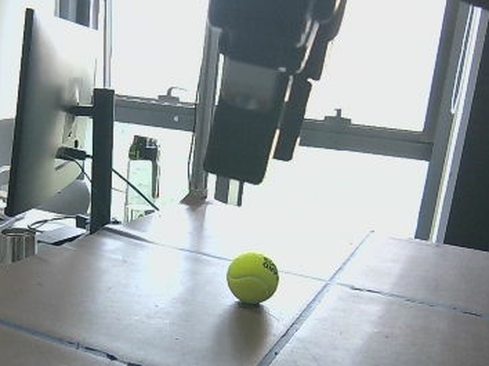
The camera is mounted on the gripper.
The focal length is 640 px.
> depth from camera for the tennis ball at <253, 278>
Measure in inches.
Approximately 32 inches.
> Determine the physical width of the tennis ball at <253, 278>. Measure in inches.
About 3 inches across.
